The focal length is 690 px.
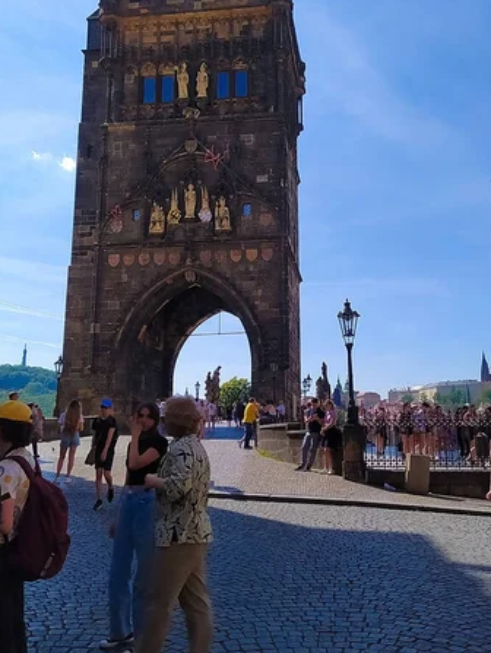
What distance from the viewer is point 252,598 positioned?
230 inches

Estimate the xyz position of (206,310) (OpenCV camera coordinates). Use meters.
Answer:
(-2.07, -0.89, 37.04)

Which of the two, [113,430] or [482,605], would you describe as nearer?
[482,605]

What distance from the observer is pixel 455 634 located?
483 centimetres

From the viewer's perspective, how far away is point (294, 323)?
3246 centimetres

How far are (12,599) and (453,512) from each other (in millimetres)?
9264

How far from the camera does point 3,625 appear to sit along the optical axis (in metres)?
3.24

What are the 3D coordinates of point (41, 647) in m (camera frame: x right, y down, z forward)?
(-1.32, 2.08, 4.65)

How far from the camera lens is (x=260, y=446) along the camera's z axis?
68.6ft

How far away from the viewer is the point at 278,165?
30.9 metres

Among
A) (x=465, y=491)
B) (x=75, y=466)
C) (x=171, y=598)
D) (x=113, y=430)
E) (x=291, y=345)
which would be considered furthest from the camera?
(x=291, y=345)

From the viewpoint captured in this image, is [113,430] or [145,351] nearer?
[113,430]

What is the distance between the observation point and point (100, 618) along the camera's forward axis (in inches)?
208

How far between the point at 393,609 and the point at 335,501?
6368mm

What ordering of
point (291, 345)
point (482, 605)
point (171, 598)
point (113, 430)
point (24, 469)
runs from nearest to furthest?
point (24, 469) → point (171, 598) → point (482, 605) → point (113, 430) → point (291, 345)

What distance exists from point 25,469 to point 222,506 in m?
8.38

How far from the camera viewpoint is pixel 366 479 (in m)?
14.4

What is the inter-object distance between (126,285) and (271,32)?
13.8 m

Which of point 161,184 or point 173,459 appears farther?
point 161,184

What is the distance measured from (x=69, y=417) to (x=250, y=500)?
146 inches

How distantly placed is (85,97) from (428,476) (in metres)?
29.7

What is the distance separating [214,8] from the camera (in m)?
32.1

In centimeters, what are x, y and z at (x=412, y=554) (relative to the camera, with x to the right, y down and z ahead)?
(184, 250, 764)
